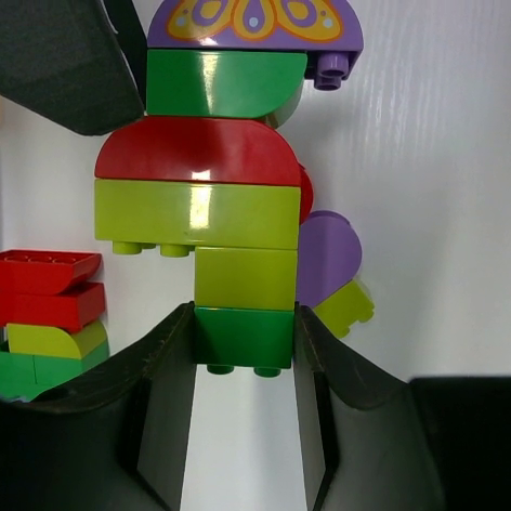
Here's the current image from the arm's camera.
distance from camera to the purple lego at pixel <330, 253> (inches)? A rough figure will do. Approximately 8 inches.
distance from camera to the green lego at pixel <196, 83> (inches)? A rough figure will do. Approximately 5 inches.
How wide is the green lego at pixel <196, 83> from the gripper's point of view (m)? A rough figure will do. Approximately 0.02 meters.
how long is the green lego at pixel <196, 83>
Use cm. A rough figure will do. Approximately 4 centimeters.
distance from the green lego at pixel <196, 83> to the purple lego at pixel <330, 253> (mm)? Approximately 117 millimeters.
